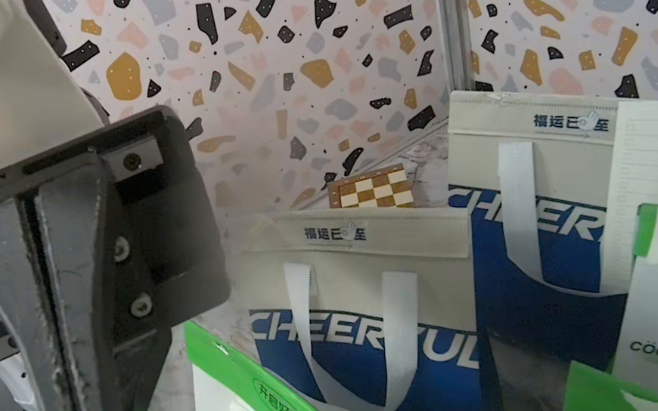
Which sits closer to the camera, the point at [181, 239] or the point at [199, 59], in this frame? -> The point at [181, 239].
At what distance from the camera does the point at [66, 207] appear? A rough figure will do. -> 125 millimetres.
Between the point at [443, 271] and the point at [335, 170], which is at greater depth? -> The point at [335, 170].
